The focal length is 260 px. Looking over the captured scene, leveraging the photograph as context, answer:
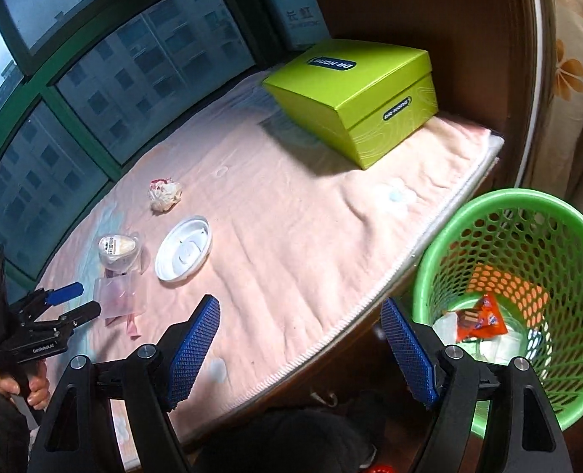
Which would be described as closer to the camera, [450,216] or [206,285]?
[450,216]

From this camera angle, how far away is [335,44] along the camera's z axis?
0.302m

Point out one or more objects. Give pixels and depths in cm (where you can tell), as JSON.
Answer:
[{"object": "green mesh basket", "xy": [509, 199]}, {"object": "orange wrapper", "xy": [481, 317], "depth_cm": 31.7}]

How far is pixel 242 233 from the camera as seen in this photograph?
0.961 feet

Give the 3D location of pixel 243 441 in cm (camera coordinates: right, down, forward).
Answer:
(-7.1, 29.1, 27.9)

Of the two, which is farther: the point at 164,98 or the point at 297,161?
the point at 164,98

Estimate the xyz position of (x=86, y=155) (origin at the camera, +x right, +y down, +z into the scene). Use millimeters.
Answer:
(-632, -243, 583)

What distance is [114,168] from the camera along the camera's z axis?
2.124ft

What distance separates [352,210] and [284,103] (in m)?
0.207

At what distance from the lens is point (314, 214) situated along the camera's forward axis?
0.866 ft

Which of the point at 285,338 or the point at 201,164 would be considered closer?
the point at 285,338

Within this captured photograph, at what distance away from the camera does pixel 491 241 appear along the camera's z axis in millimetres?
265

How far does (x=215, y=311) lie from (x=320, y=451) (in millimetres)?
287

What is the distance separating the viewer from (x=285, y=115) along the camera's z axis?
1.409ft

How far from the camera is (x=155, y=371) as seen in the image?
0.216 feet

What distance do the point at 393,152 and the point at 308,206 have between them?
0.389 ft

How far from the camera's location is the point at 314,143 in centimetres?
34.1

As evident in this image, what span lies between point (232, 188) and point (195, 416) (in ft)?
0.950
